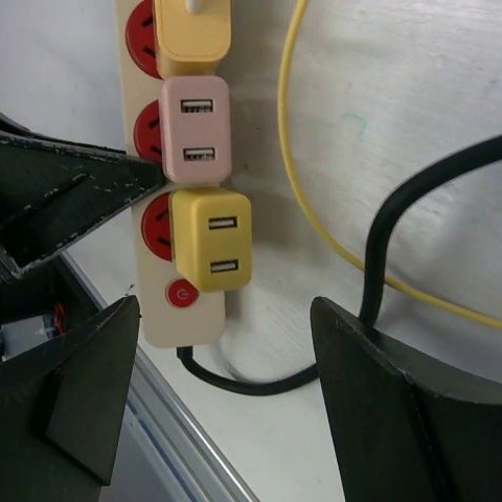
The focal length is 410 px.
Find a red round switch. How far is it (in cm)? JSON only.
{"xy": [182, 294], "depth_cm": 21.3}
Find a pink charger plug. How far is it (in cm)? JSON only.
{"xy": [195, 128], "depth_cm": 15.7}
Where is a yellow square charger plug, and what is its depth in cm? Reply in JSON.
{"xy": [211, 238], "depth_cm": 16.1}
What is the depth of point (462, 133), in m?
0.136
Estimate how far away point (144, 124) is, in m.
0.196
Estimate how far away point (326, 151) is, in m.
0.177
